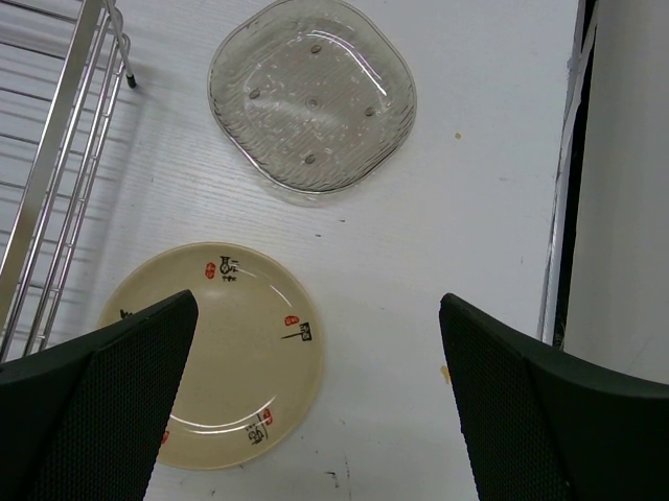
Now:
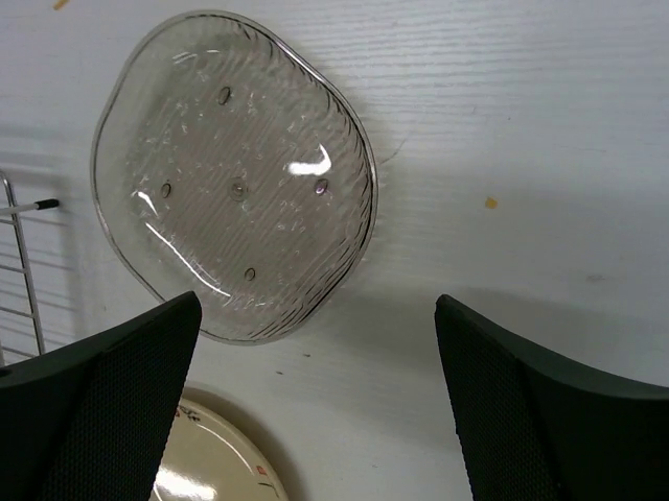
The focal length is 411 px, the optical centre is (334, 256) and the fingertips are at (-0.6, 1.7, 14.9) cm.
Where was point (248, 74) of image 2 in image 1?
[336, 42]
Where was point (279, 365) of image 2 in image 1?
[318, 229]
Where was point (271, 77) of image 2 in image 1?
[351, 48]
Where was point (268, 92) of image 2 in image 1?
[347, 55]
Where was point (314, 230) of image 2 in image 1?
[361, 138]
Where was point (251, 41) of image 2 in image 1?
[346, 25]
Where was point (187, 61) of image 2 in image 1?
[294, 24]
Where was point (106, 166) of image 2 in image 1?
[221, 64]
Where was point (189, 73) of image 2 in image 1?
[292, 31]
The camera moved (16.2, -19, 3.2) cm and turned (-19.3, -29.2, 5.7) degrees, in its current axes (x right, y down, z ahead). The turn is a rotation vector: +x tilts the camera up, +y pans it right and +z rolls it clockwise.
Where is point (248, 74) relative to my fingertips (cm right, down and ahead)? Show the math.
Same point in image 1: (336, 42)
Lens distortion: small
Without the rotation = (336, 42) rotated by (19.3, 29.2, -5.7) degrees = (565, -257)
Disparity in y = -257 − 74 = -331 px
Pixels from centre = -257 − 256 = -513 px
Depth = (focal length × move down − pixels from centre × move ahead) / disparity = (411 × (-19) − (-513) × 3.2) / (-331) = (-7809 − (-1641.6)) / (-331) = -6167.4 / (-331) = 18.6 cm
Right of the camera = (x − centre x) × depth / focal length = (248 − 334) × 18.6 / 411 = -3.9 cm
Down from the camera = (y − centre y) × depth / focal length = (74 − 256) × 18.6 / 411 = -8.2 cm
Offset = (right, down, depth) − fingertips = (-3.9, -8.2, 18.6) − (-0.6, 1.7, 14.9) = (-3.3, -9.9, 3.7) cm
If I closed now, would that point be between the fingertips? no
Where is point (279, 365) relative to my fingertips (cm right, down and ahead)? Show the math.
Same point in image 1: (318, 229)
Lens distortion: small
Without the rotation = (318, 229) rotated by (19.3, 29.2, -5.7) degrees = (543, 55)
Disparity in y = 55 − 365 = -310 px
Pixels from centre = 55 − 256 = -201 px
Depth = (focal length × move down − pixels from centre × move ahead) / disparity = (411 × (-19) − (-201) × 3.2) / (-310) = (-7809 − (-643.2)) / (-310) = -7165.8 / (-310) = 23.1 cm
Right of the camera = (x − centre x) × depth / focal length = (279 − 334) × 23.1 / 411 = -3.1 cm
Down from the camera = (y − centre y) × depth / focal length = (365 − 256) × 23.1 / 411 = 6.1 cm
Offset = (right, down, depth) − fingertips = (-3.1, 6.1, 23.1) − (-0.6, 1.7, 14.9) = (-2.5, 4.4, 8.2) cm
If I closed now, would that point be between the fingertips? no
